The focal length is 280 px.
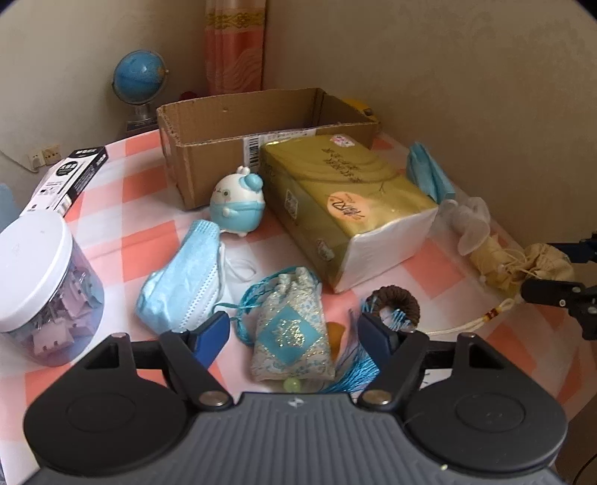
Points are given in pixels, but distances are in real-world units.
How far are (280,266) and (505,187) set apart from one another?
0.306 meters

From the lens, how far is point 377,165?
22.3 cm

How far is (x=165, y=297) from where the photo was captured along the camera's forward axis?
6.19 inches

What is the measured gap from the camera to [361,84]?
44.4 cm

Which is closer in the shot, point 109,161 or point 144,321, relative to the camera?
point 144,321

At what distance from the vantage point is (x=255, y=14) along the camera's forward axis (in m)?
0.591

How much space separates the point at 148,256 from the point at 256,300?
0.353 feet

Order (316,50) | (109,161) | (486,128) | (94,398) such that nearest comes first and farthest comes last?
(94,398), (486,128), (109,161), (316,50)

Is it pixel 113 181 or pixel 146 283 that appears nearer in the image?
pixel 146 283

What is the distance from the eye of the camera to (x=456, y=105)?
30.2 centimetres

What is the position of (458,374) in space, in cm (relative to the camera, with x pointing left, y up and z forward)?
(-4.7, -3.5, 6.3)

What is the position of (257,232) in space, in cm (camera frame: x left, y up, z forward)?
(3.2, 1.6, 24.2)

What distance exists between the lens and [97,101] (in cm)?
80.4

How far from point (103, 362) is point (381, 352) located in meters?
0.105

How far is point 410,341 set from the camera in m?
0.089

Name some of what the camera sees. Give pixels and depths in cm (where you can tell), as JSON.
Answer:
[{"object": "gold tissue pack", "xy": [346, 209], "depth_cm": 17.8}, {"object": "blue face mask", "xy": [186, 277], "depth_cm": 16.7}, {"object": "white-lidded jar", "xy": [41, 287]}, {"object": "black-and-white carton", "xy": [69, 178], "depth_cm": 25.5}, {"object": "blue-and-white brocade sachet", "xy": [291, 335], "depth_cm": 15.2}, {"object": "brown braided ring", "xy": [396, 303]}]

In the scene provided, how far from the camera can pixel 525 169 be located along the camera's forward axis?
9.60 inches

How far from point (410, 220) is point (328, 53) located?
0.499 m
